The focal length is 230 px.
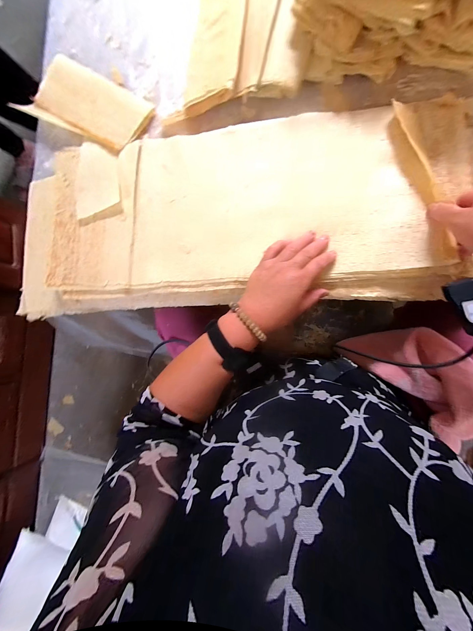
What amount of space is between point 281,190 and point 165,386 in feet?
1.151

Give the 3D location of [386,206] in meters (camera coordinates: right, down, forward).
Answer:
(0.230, -0.166, 0.331)

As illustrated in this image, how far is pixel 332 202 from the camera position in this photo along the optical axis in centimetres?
34.6

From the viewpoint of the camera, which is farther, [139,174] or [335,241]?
[139,174]

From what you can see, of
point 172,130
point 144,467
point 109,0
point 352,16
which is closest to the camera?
point 144,467

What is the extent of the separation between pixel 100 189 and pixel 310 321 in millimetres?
714

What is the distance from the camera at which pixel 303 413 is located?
0.273 meters

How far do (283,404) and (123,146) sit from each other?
51.0 cm

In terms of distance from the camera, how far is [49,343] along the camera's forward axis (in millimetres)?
988

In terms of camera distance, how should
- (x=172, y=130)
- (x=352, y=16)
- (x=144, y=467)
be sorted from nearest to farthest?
(x=144, y=467), (x=352, y=16), (x=172, y=130)

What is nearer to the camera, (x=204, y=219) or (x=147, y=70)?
(x=204, y=219)

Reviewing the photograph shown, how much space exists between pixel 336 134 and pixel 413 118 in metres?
0.116

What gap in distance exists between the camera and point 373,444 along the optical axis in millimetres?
212

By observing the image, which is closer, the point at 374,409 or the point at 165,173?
the point at 374,409

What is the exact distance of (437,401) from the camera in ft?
1.137

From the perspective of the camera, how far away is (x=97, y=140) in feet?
1.373

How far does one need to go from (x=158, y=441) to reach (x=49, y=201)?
1.549ft

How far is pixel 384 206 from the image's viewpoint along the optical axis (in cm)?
33.1

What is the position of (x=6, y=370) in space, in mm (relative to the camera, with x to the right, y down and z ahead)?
(-814, 193, 854)

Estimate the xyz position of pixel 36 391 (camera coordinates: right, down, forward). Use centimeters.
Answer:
(-78.6, 29.8, 94.3)

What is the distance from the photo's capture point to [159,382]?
0.339 metres

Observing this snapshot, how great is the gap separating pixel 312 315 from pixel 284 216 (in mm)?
537

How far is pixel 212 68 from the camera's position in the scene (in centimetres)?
37.3
